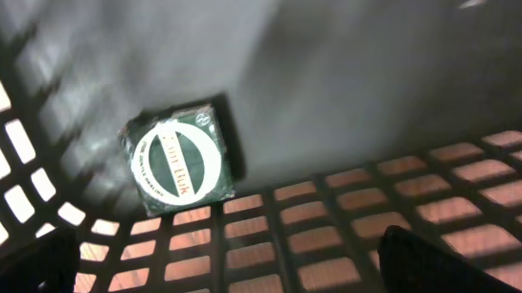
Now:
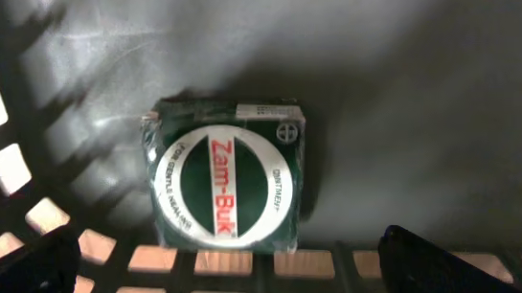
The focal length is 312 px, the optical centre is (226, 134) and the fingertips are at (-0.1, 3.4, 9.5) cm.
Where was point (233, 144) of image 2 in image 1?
[175, 135]
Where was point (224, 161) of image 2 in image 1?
[172, 147]
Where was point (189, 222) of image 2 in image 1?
[161, 193]
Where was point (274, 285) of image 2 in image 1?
[224, 218]
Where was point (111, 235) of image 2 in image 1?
[116, 220]
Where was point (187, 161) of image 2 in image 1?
[150, 152]
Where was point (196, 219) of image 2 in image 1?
[166, 189]
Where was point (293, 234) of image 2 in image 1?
[228, 183]
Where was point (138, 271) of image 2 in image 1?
[137, 234]
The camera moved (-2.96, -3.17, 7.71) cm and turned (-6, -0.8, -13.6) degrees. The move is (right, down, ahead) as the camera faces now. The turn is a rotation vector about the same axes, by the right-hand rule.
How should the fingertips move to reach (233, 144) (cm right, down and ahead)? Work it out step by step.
Match in image 1: (175, 135)
Lens distortion: small
Corrected for the turn = (175, 135) rotated by (6, 0.8, 13.6) degrees = (184, 91)
Disparity in y = 91 - 144 = -53 px
Pixels from centre = 91 - 134 = -43 px
Depth = (focal length * move down - pixels from centre * move ahead) / disparity = (312 * (-3.17) - (-43) * 7.71) / (-53) = (-989.04 - (-331.53)) / (-53) = -657.51 / (-53) = 12.4 cm
Right of the camera = (x - centre x) * depth / focal length = (233 - 226) * 12.4 / 312 = 0.3 cm
Down from the camera = (y - centre y) * depth / focal length = (144 - 134) * 12.4 / 312 = 0.4 cm
From the fingertips = (right, down, depth) - fingertips = (0.3, 0.4, 12.4) - (-0.1, 3.4, 9.5) = (0.4, -3.0, 2.9) cm
Would closing now pinch that exact spot? no
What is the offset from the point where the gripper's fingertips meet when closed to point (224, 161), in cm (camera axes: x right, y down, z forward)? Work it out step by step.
Match in image 1: (172, 147)
Lens distortion: small
Corrected for the turn = (172, 147) rotated by (6, 0.8, 13.6) degrees = (179, 102)
Disparity in y = 102 - 161 = -59 px
Pixels from centre = 102 - 134 = -32 px
Depth = (focal length * move down - pixels from centre * move ahead) / disparity = (312 * (-3.17) - (-32) * 7.71) / (-59) = (-989.04 - (-246.72)) / (-59) = -742.32 / (-59) = 12.6 cm
Right of the camera = (x - centre x) * depth / focal length = (224 - 226) * 12.6 / 312 = -0.1 cm
Down from the camera = (y - centre y) * depth / focal length = (161 - 134) * 12.6 / 312 = 1.1 cm
From the fingertips = (right, down, depth) - fingertips = (-0.1, 1.1, 12.6) - (-0.1, 3.4, 9.5) = (0.0, -2.3, 3.1) cm
Would closing now pinch that exact spot? no
